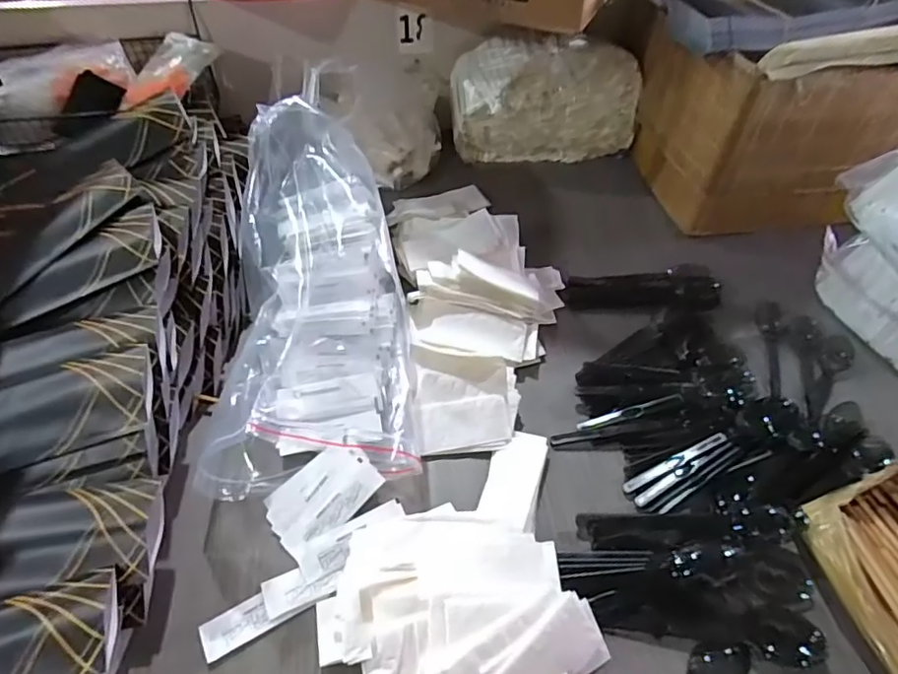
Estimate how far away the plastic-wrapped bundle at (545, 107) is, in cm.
79.8
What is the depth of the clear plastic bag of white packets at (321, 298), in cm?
55.4
